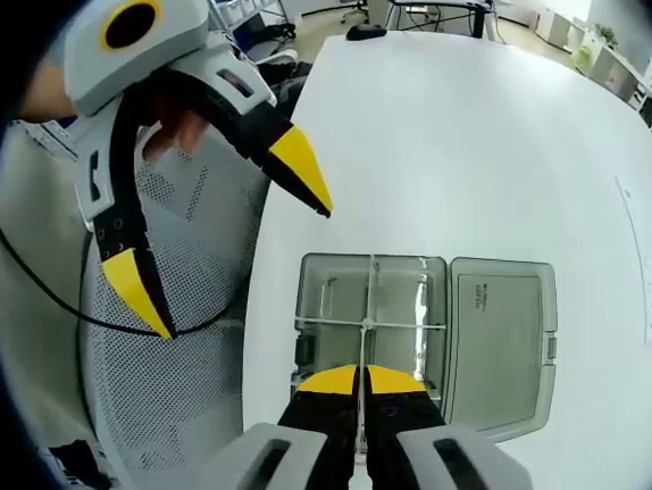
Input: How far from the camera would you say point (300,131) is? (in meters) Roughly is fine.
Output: 0.11 meters
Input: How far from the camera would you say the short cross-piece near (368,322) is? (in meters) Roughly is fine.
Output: 0.21 meters
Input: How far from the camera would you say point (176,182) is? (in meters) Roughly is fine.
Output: 0.23 meters
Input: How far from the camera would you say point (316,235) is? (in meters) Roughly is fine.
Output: 0.26 meters
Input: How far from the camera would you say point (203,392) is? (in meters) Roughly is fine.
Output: 0.22 meters
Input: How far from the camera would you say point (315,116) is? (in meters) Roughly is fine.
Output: 0.33 meters
